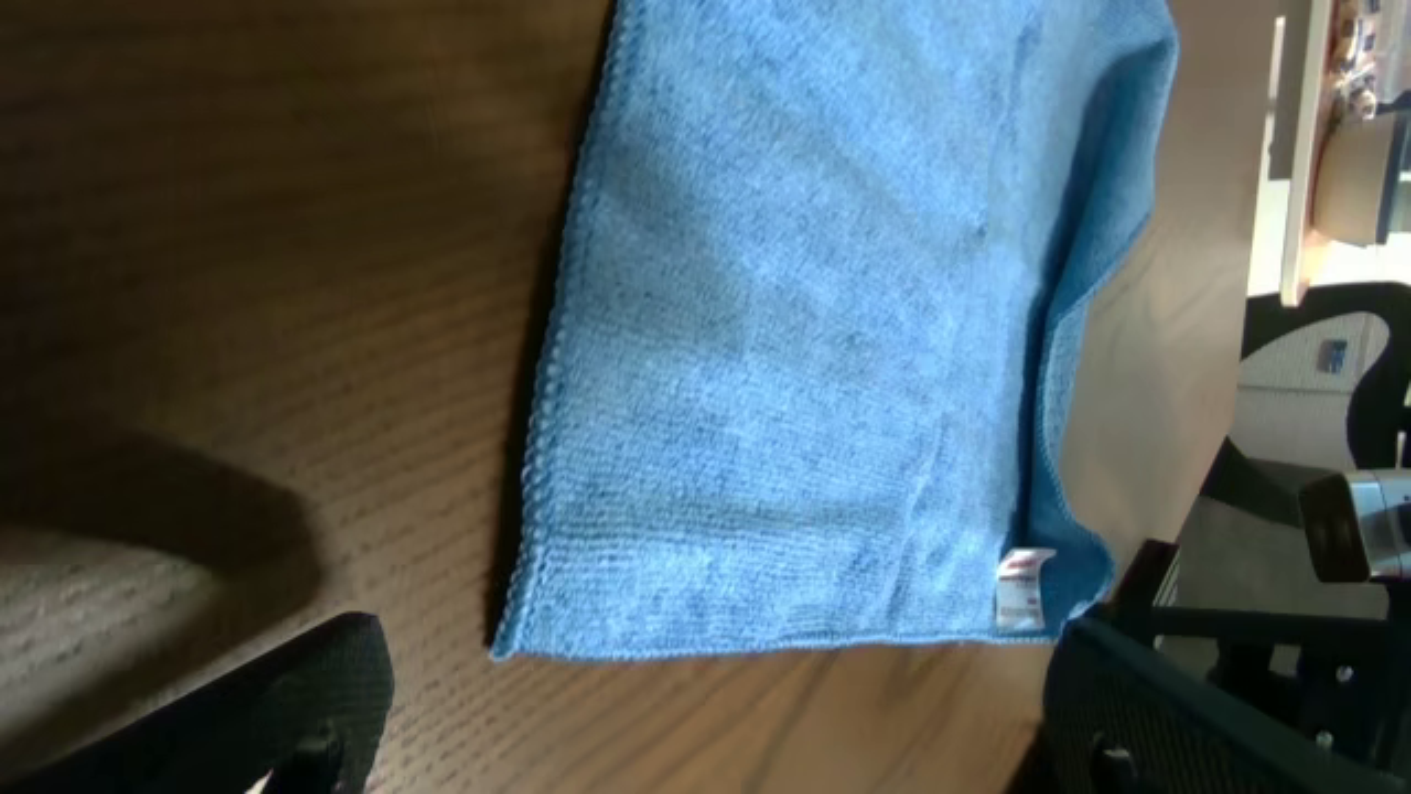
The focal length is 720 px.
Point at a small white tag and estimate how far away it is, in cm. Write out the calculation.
Position in the image: (1017, 576)
Edges: (1026, 550), (1026, 629)
Apparent size = 629 - 550 = 79 px
True size ≈ 3.3 cm
Distance from the camera = focal length × true size / apparent size = 720 × 3.3 / 79 = 30.1 cm
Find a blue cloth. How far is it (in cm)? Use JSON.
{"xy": [860, 206], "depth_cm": 18.4}
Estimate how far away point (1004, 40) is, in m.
0.232
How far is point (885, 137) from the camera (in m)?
0.188
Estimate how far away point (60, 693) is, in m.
0.083
